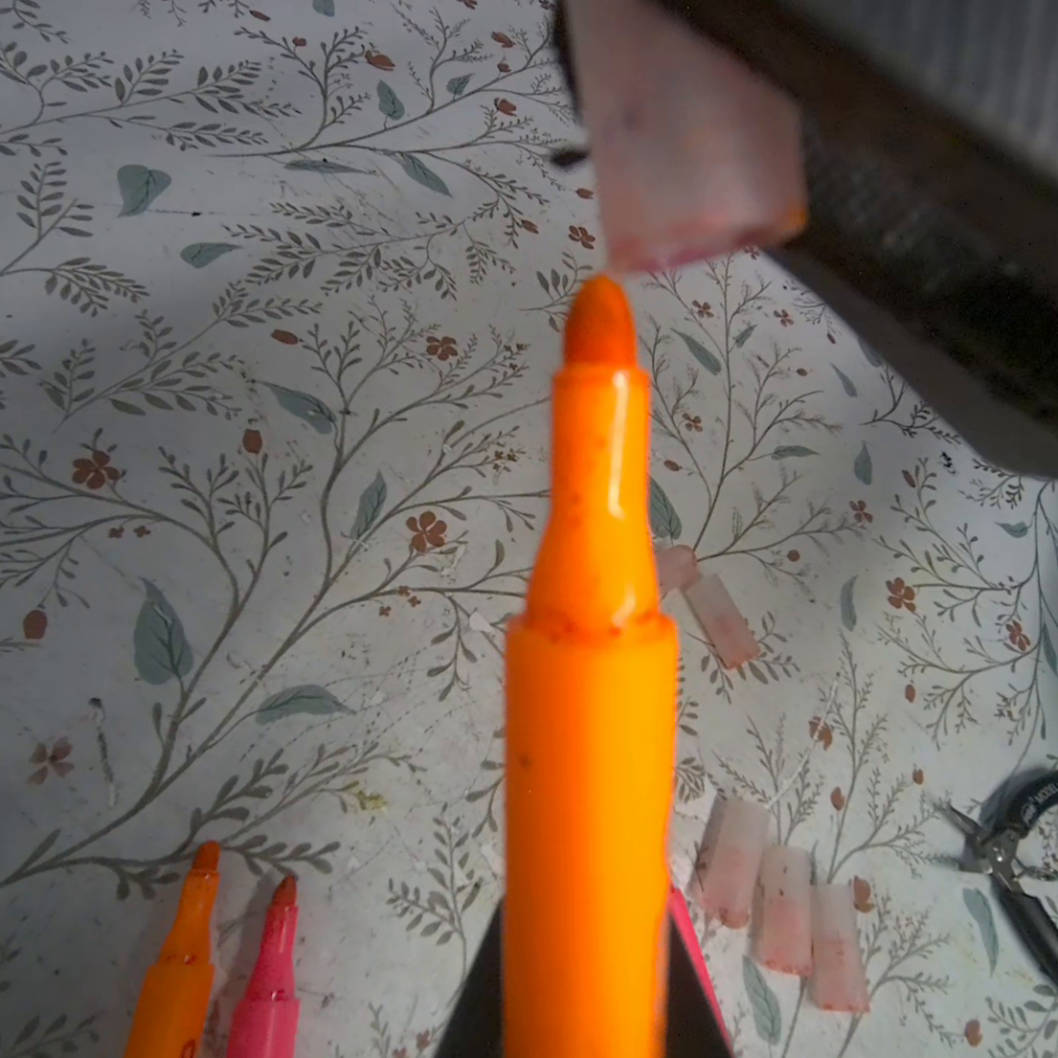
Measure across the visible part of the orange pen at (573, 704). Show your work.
Actual size ~ 1.4 cm
Opposite edges: (506, 704), (675, 706)
Apparent size = sqrt((675 - 506)**2 + (706 - 704)**2) = 169 px
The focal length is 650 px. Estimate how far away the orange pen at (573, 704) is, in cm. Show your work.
Distance = focal length * actual size / apparent size = 650 * 1.4 / 169 = 5.4 cm
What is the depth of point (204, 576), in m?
0.206
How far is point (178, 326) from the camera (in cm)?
24.3
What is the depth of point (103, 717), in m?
0.179
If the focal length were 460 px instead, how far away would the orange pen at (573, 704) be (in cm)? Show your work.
Distance = focal length * actual size / apparent size = 460 * 1.4 / 169 = 3.8 cm
